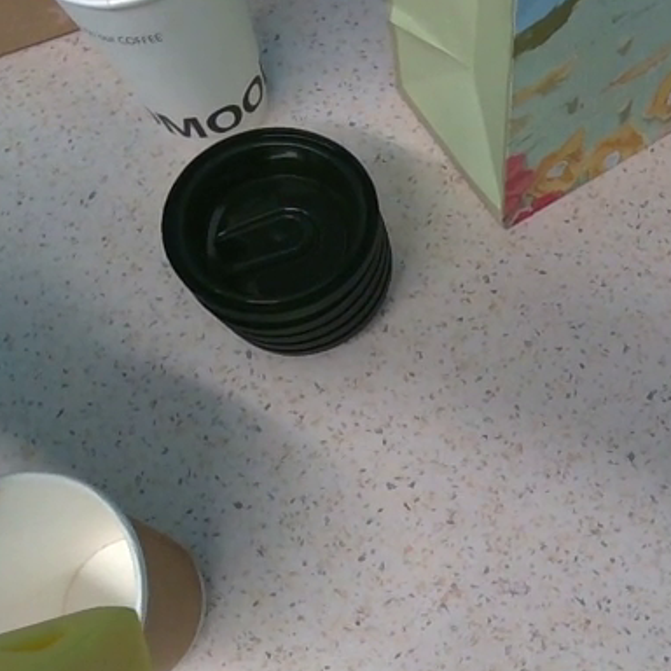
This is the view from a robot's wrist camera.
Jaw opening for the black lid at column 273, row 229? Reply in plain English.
8.9 cm wide.
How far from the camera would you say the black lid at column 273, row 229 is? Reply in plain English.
30.3 cm, roughly.
